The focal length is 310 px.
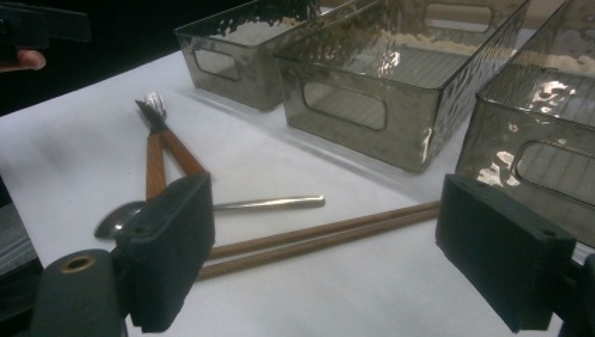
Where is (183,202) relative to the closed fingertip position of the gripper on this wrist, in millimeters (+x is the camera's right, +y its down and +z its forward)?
(-37, 2, -37)

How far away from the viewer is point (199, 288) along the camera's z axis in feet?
0.638

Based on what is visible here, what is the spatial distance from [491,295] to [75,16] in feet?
1.215

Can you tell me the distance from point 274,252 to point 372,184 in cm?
9.8

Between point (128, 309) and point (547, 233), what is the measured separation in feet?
0.296

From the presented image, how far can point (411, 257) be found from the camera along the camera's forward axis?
0.641ft

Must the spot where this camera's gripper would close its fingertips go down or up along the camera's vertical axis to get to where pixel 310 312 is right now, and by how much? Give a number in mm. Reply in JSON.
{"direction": "down", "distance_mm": 77}

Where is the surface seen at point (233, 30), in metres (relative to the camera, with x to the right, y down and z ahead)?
(-0.093, -0.204, 0.449)

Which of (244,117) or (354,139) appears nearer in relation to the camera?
(354,139)

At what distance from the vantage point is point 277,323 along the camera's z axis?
173mm

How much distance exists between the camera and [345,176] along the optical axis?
259 mm

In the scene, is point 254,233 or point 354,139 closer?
point 254,233

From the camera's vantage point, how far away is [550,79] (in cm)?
34.0

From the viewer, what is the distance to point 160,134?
1.049ft

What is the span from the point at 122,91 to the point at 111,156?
16.6cm

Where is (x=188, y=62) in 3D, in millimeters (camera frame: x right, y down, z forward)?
(-142, -139, 400)

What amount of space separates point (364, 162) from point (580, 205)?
5.64 inches

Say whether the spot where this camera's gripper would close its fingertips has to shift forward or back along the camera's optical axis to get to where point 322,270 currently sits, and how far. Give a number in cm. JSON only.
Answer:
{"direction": "forward", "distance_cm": 8.3}

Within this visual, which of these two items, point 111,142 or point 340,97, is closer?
point 340,97

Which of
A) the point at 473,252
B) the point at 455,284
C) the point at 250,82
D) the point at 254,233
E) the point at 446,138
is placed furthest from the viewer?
the point at 250,82

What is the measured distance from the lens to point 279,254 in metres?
0.204

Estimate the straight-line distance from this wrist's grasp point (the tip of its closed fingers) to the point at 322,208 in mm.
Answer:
125

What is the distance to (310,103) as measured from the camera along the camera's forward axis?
0.960ft

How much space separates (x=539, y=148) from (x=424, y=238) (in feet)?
0.278

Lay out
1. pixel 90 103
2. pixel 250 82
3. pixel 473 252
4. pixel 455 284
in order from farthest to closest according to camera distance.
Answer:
pixel 90 103
pixel 250 82
pixel 455 284
pixel 473 252

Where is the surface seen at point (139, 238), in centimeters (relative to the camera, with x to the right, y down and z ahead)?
(-3.2, 1.4, 6.2)

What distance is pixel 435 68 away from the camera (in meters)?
0.389
